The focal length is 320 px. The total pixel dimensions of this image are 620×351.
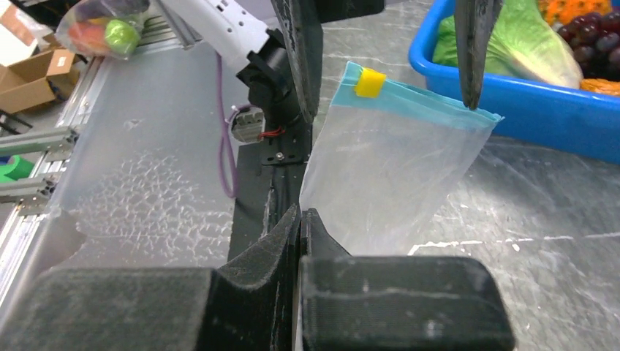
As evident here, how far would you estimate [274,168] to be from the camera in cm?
50.5

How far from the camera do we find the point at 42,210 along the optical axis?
579 millimetres

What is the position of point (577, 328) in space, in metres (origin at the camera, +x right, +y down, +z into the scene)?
(0.273, 0.161, 0.327)

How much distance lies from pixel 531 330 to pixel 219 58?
2.276ft

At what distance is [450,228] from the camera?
0.404 m

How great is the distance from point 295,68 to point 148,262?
0.447 metres

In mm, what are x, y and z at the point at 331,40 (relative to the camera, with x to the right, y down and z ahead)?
(32, -266, 632)

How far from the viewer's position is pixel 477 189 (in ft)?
1.383

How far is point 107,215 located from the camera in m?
0.538

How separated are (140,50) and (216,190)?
493mm

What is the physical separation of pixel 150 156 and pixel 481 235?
21.85 inches

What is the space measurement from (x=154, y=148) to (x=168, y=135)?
0.035m

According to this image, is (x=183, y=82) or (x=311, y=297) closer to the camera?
(x=311, y=297)

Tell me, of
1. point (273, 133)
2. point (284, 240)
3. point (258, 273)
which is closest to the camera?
point (258, 273)

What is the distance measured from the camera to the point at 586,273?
348 millimetres

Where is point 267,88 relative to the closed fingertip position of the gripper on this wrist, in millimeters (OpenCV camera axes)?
(-61, -136, 288)

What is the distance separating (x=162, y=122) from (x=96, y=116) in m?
0.182

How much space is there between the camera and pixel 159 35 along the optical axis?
778 millimetres

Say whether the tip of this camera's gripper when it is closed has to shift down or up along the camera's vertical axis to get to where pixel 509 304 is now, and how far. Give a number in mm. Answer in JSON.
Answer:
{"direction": "down", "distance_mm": 127}

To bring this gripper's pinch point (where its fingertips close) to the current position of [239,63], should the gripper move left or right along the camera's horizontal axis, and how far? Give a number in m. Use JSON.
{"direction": "left", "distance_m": 0.096}

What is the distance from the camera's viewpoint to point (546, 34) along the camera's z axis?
0.349 m

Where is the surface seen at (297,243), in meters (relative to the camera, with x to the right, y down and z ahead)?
(-0.005, 0.021, 0.098)

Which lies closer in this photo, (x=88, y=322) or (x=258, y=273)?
(x=88, y=322)

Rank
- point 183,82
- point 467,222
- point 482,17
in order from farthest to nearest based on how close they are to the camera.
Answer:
1. point 183,82
2. point 467,222
3. point 482,17

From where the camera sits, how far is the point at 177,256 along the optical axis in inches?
18.45

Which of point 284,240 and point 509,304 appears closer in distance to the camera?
point 284,240

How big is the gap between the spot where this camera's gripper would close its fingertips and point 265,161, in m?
0.370
